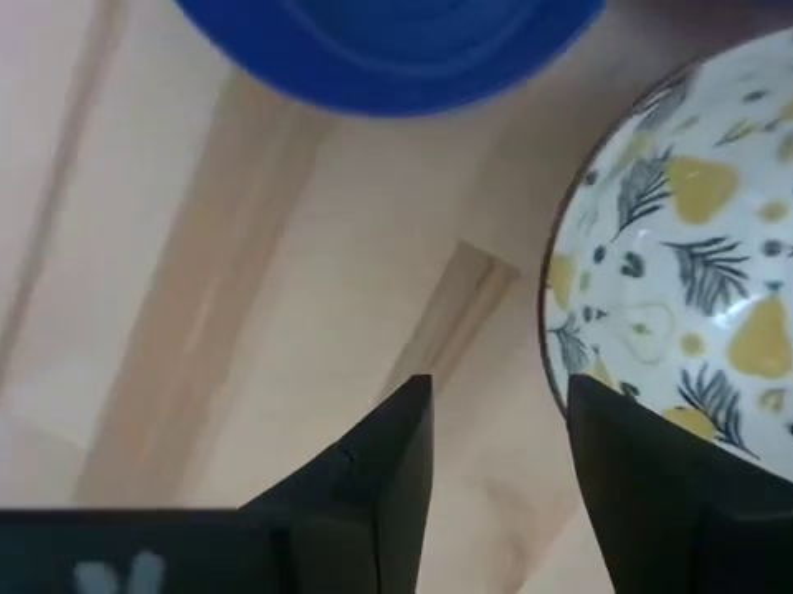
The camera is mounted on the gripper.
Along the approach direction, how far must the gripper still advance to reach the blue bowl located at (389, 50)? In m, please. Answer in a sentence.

To be level with the blue bowl located at (389, 50), the gripper must still advance 0.076 metres.

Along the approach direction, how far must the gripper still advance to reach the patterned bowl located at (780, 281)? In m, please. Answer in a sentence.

To be level with the patterned bowl located at (780, 281), the gripper must still advance 0.058 metres.

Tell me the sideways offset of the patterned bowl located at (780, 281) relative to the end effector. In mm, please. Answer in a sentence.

Taken left-right from the claw, the patterned bowl located at (780, 281) is located 91 millimetres to the right.

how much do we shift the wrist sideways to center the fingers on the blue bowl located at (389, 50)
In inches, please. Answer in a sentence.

The side-to-side move that centers the gripper on the blue bowl located at (389, 50) is 1.1 inches to the left.

